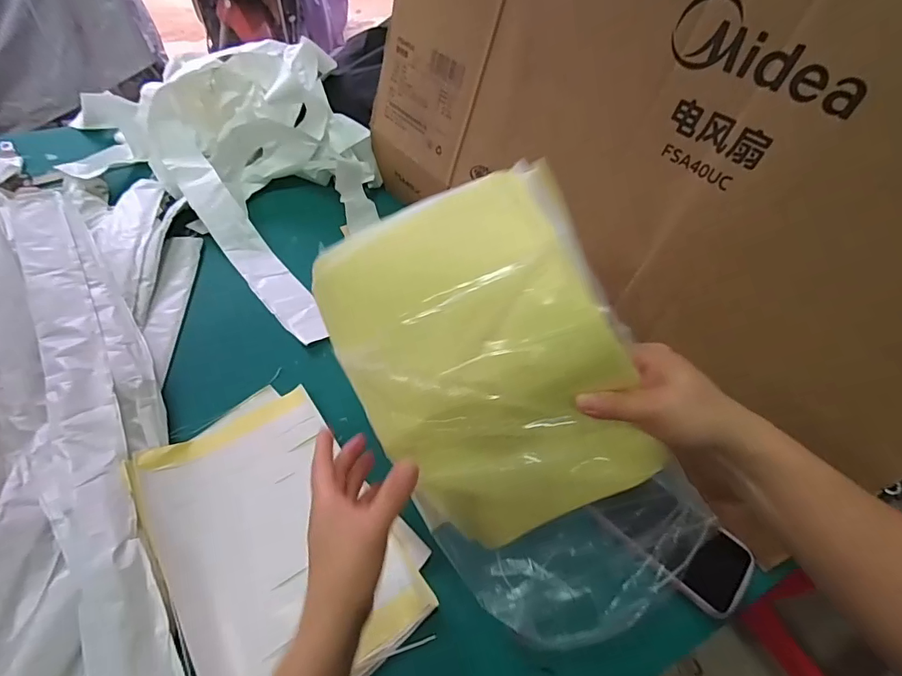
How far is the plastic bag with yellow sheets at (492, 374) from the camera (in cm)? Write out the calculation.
Endpoints: (411, 204), (618, 633)
Real size: about 37.4 cm
Size in the image = sqrt((618 - 411)^2 + (633 - 204)^2) = 476 px
Focal length: about 470 px
Depth = focal length * real size / size in the image = 470 * 37.4 / 476 = 36.9 cm
